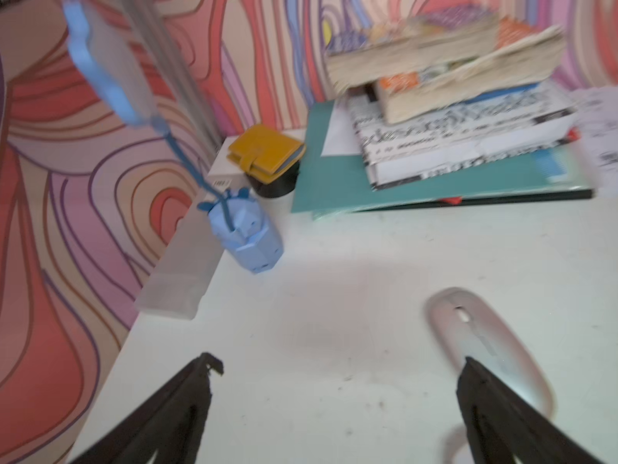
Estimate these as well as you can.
Between the point at [215, 342] and the point at [376, 102], the one that comes first in depth is the point at [215, 342].
In this image, the depth of the point at [456, 304] is roughly 24.4 centimetres.
The point at [76, 255] lies at roughly 34.2 centimetres from the camera.
